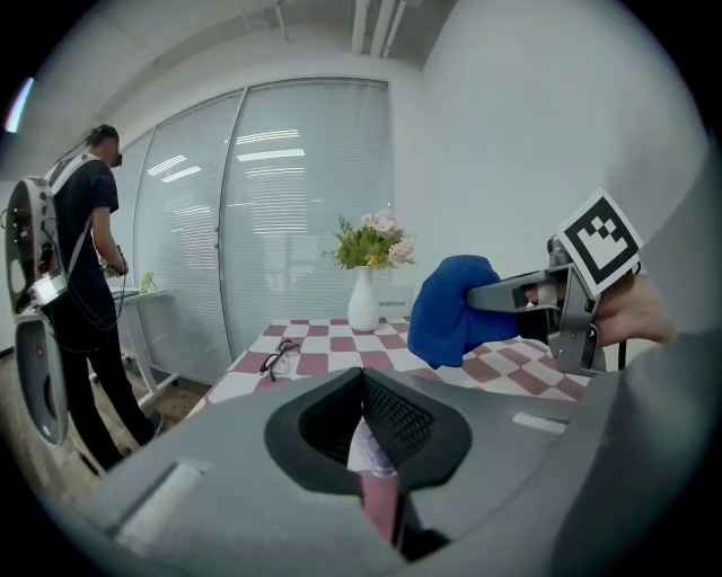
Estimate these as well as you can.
I'd like the distance from the camera to pixel (269, 260). Reply in plain English. The camera is 94.2 cm from pixel (269, 260).
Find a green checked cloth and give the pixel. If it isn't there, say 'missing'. missing
Pixel (416, 172) is further than pixel (305, 389) by how much? Reply in plain English. My estimate is 84.5 cm.
Find any cloth and give the pixel. If it isn't there, say 'missing'. (451, 311)
